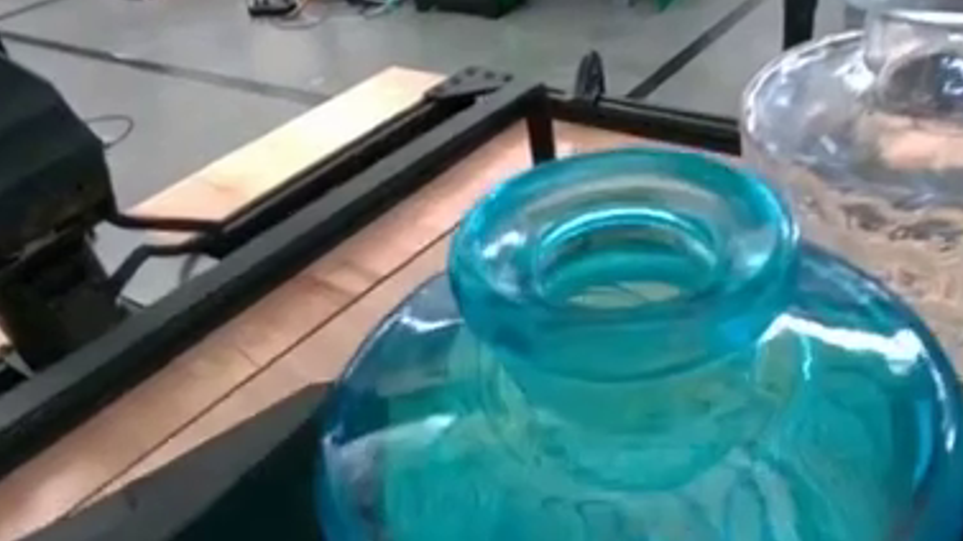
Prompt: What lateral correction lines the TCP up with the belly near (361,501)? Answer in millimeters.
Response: left 31 mm

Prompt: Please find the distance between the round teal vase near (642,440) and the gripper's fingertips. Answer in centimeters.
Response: 3 cm

